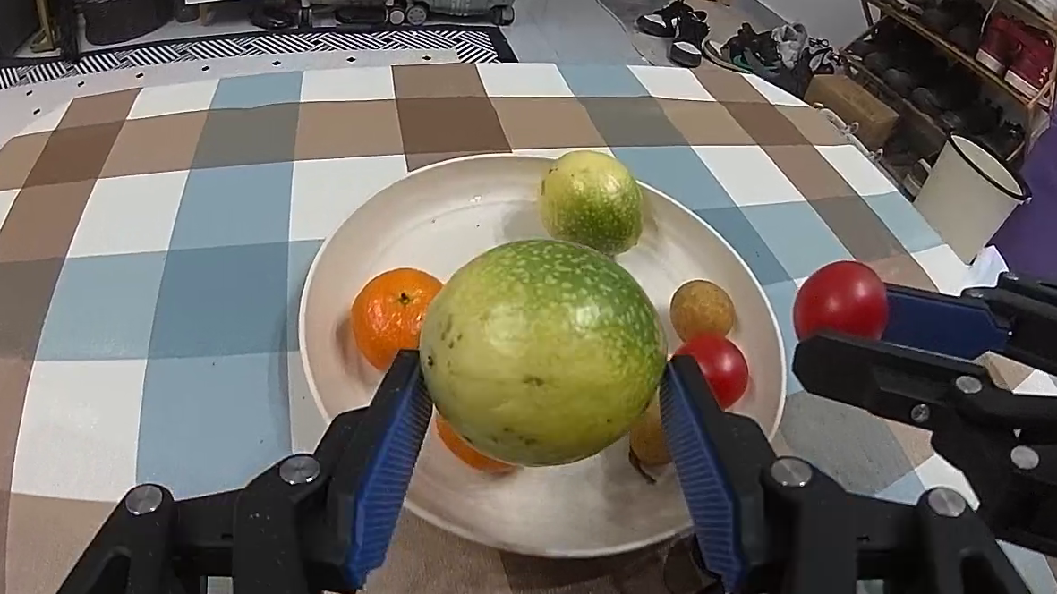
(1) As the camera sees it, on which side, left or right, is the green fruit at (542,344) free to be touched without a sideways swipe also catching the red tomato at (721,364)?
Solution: left
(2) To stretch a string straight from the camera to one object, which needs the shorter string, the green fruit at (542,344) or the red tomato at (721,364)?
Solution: the green fruit
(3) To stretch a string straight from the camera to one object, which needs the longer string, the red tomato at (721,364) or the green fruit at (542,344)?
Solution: the red tomato
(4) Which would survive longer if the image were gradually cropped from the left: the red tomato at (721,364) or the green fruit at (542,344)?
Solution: the red tomato
